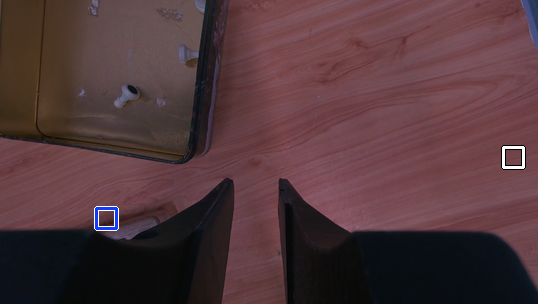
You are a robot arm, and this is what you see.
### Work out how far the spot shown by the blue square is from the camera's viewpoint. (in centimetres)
26.4 cm

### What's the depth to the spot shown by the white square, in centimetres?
23.8 cm

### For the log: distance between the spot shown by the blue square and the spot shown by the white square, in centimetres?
37.9 cm

